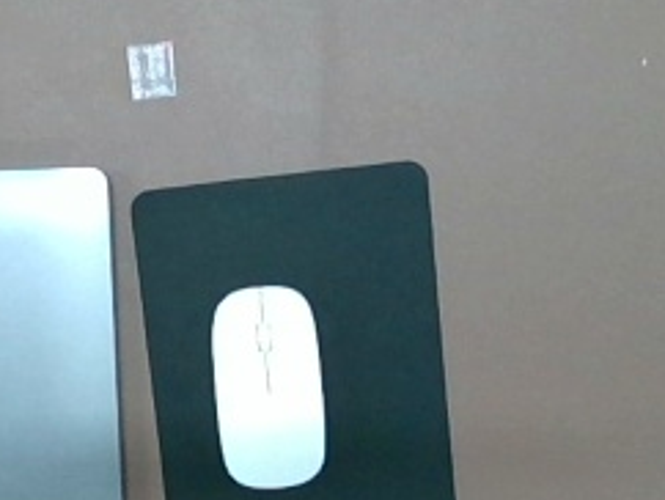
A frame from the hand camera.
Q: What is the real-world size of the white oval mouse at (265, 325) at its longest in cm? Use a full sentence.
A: Tip to tip, the white oval mouse at (265, 325) measures about 11.3 cm.
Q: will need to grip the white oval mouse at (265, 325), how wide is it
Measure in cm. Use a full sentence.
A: The white oval mouse at (265, 325) measures 5.8 cm across.
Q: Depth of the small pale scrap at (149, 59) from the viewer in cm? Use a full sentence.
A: The small pale scrap at (149, 59) has a depth from the camera of 57.7 cm.
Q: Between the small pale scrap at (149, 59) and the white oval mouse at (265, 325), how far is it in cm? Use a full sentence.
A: Going straight from the white oval mouse at (265, 325) to the small pale scrap at (149, 59) covers 15.8 cm.
